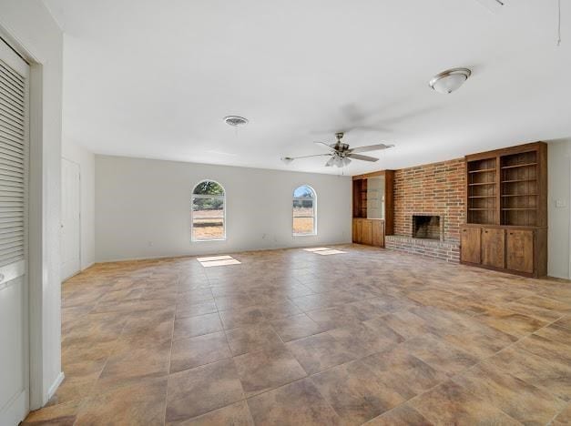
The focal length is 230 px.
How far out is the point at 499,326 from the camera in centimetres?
244

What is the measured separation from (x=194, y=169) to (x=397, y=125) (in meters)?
4.98

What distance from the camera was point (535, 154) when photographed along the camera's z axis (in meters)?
4.40

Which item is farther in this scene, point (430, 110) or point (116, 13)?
point (430, 110)

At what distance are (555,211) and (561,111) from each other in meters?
2.37

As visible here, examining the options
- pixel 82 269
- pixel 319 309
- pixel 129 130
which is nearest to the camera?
pixel 319 309

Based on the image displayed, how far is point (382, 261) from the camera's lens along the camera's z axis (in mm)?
5492

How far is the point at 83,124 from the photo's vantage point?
3486 millimetres

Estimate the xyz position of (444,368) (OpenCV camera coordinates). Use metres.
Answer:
(1.23, 1.20, 1.80)

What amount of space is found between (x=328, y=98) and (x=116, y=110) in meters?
2.68

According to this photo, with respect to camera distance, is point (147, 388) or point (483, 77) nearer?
point (147, 388)

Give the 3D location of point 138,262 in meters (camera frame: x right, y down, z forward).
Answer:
(-3.41, 1.15, 5.41)

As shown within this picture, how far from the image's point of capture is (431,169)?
635cm

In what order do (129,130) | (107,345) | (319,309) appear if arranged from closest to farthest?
(107,345) → (319,309) → (129,130)

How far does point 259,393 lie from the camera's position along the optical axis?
5.09 ft

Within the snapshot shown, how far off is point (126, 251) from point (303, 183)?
17.3ft

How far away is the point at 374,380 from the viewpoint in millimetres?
1676

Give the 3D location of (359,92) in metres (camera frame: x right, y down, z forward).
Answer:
(0.78, -1.27, 2.45)

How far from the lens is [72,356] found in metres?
1.95

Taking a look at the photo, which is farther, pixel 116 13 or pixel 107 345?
pixel 107 345

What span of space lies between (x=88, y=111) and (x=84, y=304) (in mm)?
2514

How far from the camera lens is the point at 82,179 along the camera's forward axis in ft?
15.6

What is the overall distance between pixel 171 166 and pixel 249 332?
512 centimetres
